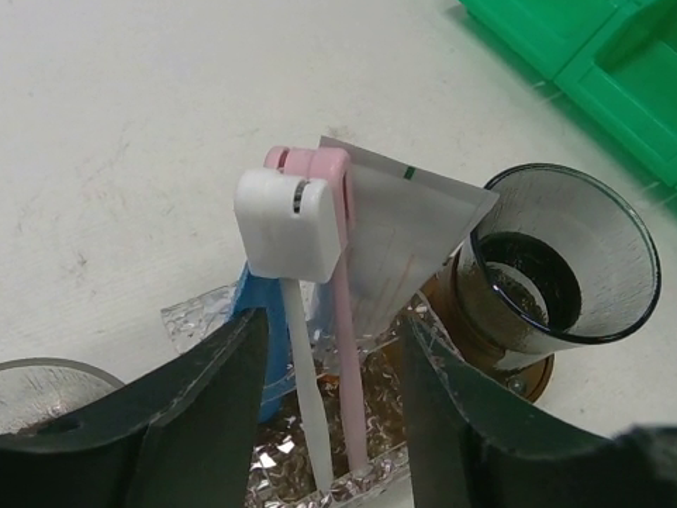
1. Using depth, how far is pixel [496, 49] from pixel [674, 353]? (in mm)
283mm or so.
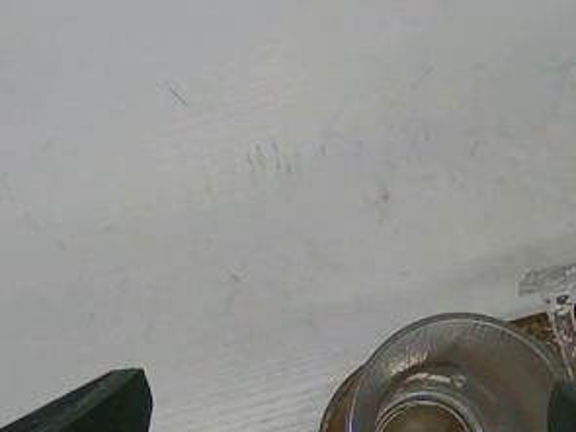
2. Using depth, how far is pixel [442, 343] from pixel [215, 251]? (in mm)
174mm or so.
